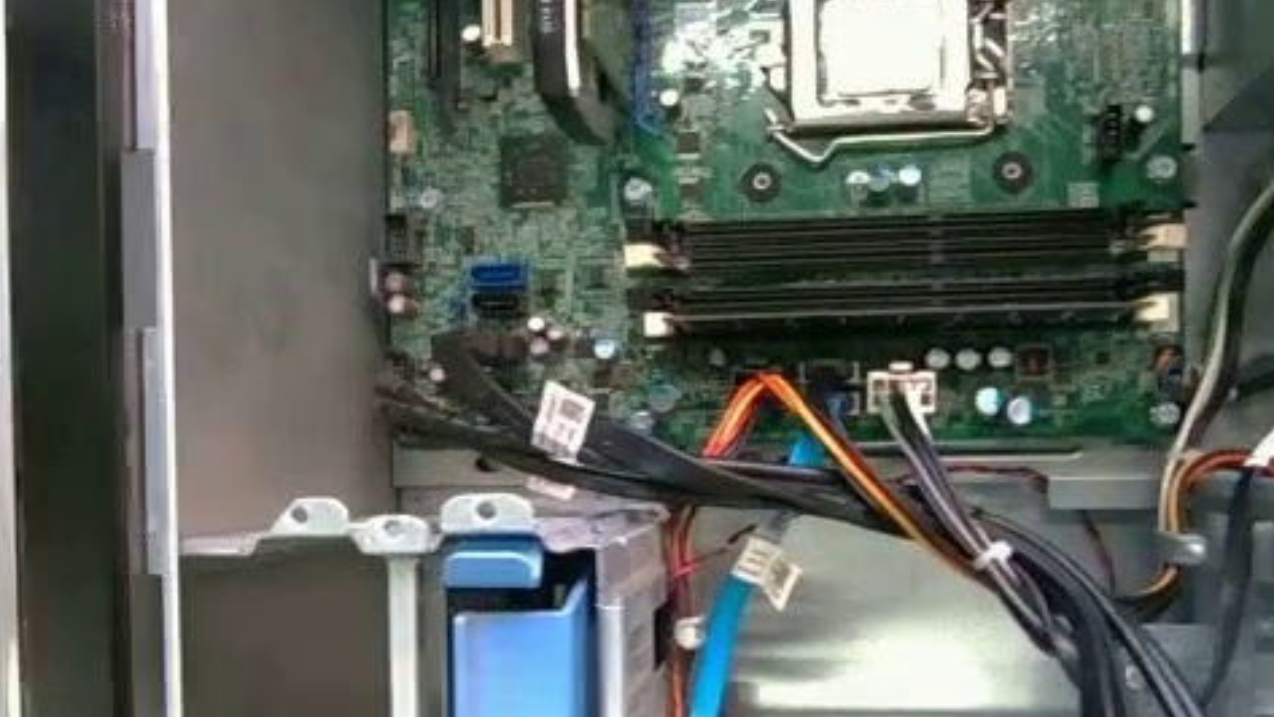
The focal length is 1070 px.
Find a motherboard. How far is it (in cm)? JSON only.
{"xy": [806, 101], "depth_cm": 32.2}
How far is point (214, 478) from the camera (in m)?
0.245
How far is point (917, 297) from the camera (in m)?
0.315
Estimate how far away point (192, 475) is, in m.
0.236
